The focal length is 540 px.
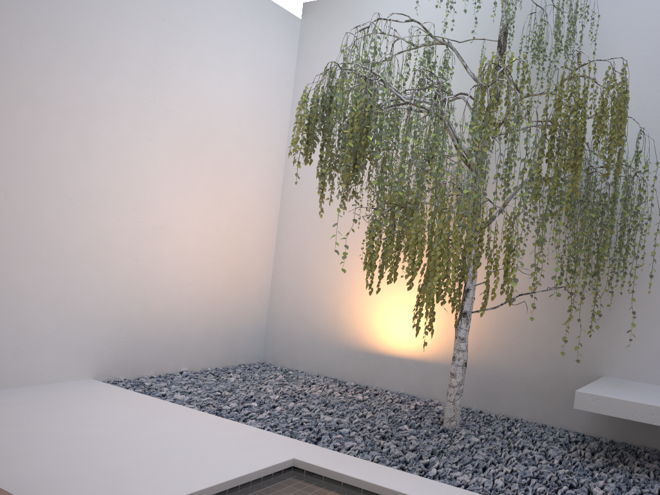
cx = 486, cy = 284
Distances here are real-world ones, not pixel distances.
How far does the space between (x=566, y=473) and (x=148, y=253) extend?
340 centimetres

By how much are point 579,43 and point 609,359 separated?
2249mm

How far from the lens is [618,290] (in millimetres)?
3675

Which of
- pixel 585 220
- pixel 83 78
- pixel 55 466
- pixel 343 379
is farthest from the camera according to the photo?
pixel 343 379

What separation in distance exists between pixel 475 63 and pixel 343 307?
2.27 m

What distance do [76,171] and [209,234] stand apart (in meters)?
1.06

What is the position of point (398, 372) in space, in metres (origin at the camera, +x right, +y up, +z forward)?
(-0.67, -0.72, 4.43)

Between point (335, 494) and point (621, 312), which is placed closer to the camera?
point (335, 494)

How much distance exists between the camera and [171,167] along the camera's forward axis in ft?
13.5

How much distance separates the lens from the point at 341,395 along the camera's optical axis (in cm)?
416

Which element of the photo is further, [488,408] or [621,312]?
[488,408]

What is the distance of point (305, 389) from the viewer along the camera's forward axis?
4191 millimetres

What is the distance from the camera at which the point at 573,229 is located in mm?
2951

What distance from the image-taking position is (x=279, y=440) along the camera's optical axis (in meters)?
2.89

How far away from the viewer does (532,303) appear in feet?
11.8

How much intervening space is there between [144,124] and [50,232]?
98 centimetres

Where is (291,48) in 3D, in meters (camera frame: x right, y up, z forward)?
(-1.81, 2.18, 5.01)

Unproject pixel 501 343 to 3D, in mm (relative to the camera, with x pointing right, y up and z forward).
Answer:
(151, -440, 4035)

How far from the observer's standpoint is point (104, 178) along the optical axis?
3705mm

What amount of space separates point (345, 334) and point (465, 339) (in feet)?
5.13

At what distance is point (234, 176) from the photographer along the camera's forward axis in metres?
4.62

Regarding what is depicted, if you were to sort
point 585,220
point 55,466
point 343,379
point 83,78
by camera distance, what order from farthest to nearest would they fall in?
point 343,379 → point 83,78 → point 585,220 → point 55,466

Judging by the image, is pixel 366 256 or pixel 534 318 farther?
pixel 534 318
